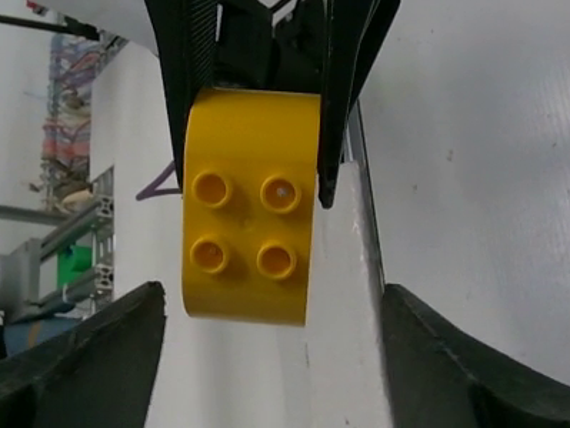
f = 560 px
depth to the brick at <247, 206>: 0.13m.
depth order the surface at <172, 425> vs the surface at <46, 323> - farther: The surface at <46, 323>.
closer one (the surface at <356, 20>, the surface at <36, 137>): The surface at <356, 20>.
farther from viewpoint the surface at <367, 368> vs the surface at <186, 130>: The surface at <367, 368>.
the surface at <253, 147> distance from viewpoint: 0.13m.
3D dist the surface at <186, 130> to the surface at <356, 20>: 0.05m.
